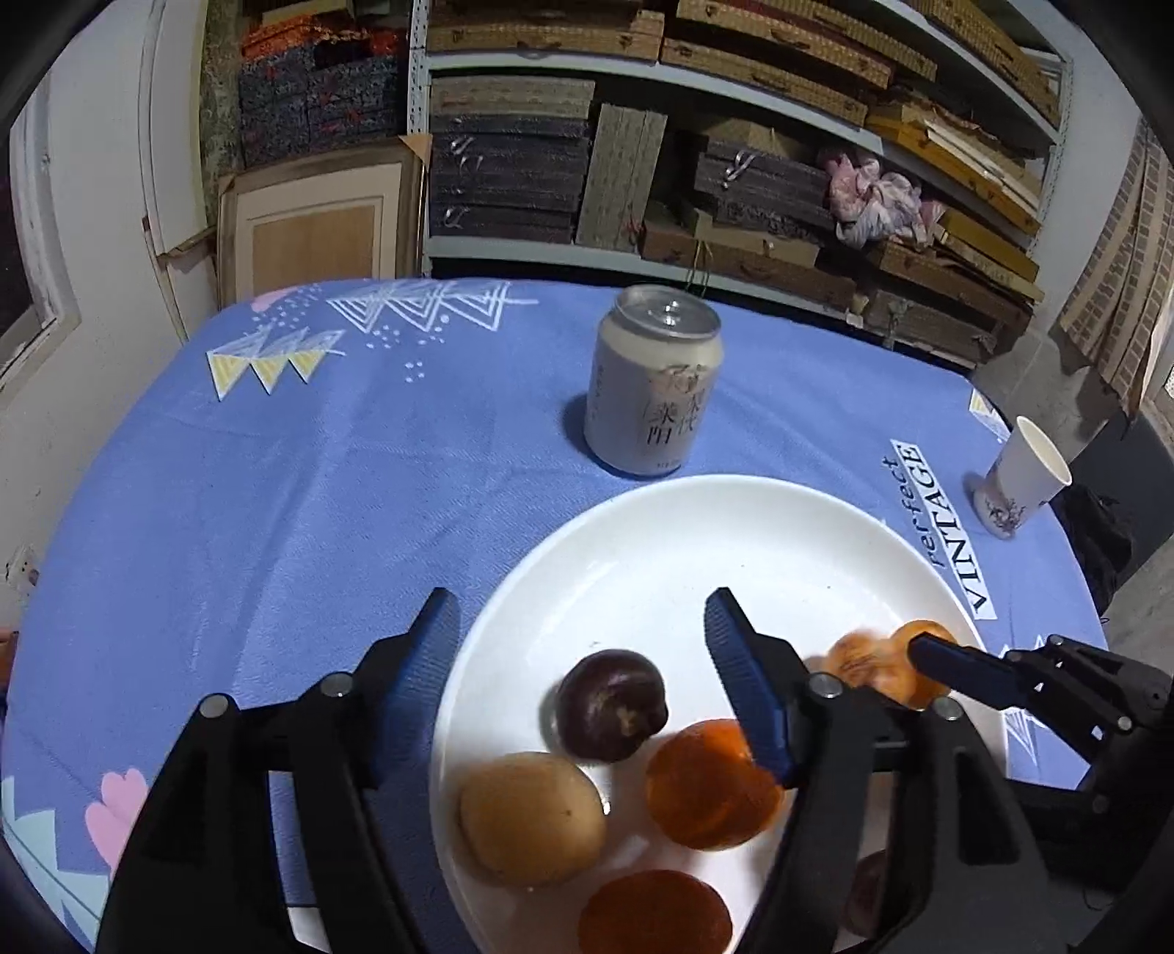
Operator: How long is the drink can in reality?
Robot: 10.2 centimetres, roughly.
Operator: Am I right that the drink can is wider than 10 centimetres? (Y/N)
Robot: N
Operator: Which object has the greater depth, the drink can or the dark brown chestnut-like fruit located at (x=609, y=704)?
Robot: the drink can
Operator: What's the as-the-crow-flies distance from the white plate located at (x=813, y=571) to the drink can located at (x=658, y=343)?
Robot: I get 13.7 centimetres.
